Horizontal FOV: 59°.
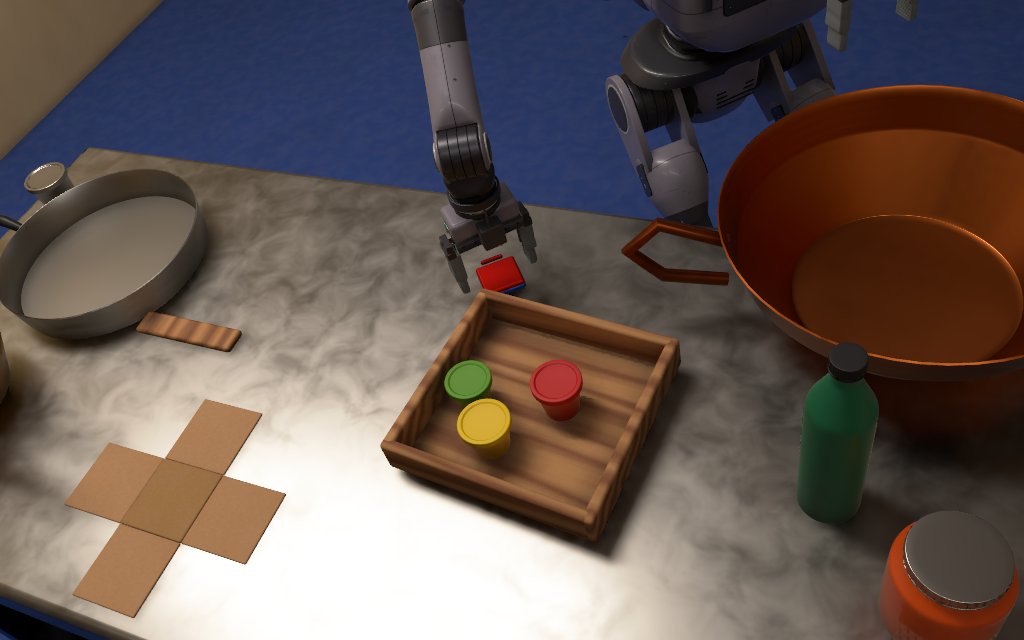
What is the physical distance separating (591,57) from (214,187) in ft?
5.704

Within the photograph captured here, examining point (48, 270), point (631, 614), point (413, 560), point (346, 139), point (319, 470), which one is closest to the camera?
point (631, 614)

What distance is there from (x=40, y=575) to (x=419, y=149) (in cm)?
195.1

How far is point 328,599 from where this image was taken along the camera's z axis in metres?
1.046

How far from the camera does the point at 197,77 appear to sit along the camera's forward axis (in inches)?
134.14

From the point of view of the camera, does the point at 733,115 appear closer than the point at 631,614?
No

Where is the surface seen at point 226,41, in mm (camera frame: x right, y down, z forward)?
(-1115, -1087, 3540)

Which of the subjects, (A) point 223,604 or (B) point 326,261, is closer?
(A) point 223,604

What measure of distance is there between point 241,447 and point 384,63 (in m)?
2.289

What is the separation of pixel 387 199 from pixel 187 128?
2010 mm

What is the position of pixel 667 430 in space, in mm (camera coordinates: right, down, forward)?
(189, 135, 1105)

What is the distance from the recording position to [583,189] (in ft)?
8.537

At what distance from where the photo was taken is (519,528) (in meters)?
1.058

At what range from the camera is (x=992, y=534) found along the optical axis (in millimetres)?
819

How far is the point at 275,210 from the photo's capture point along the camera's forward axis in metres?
1.523

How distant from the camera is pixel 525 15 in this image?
325.1 centimetres

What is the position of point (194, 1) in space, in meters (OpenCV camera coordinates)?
(-1.333, -1.337, 3.807)

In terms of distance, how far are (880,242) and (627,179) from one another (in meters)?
1.412

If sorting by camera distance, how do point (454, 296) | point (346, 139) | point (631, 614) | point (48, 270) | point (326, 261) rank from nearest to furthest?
point (631, 614) < point (454, 296) < point (326, 261) < point (48, 270) < point (346, 139)

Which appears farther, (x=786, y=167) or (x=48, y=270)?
(x=48, y=270)

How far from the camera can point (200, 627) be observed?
3.459 ft

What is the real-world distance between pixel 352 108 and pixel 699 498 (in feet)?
7.767

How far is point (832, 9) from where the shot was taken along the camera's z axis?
112.5 cm
